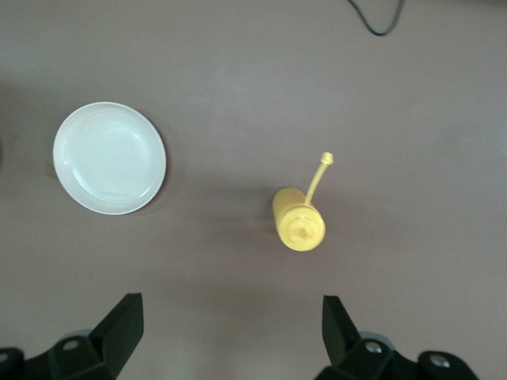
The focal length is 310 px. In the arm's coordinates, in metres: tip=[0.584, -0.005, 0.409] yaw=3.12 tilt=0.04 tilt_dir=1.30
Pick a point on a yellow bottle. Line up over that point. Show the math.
Yellow bottle: at (299, 223)
Spot straight below the gripper: (249, 189)
Gap right in the image ≈ 0.069 m
Gap up in the image ≈ -0.022 m
Image right, in the arm's axes = (cos(yaw), sin(yaw)) = (cos(3.12), sin(3.12)) = (-1.000, 0.022)
Image up, in the arm's axes = (-sin(yaw), cos(yaw)) = (-0.022, -1.000)
Move = gap right × image right + gap up × image up = 0.069 × (-1.000, 0.022) + (-0.022) × (-0.022, -1.000) = (-0.069, 0.024) m
Goal = tip + move = (0.584, -0.005) + (-0.069, 0.024) = (0.515, 0.019) m
Length of the move = √((-0.069)² + 0.024²) = 0.073 m
Lined up before the move (within 0.02 m)? 0.073 ≥ 0.02, so no
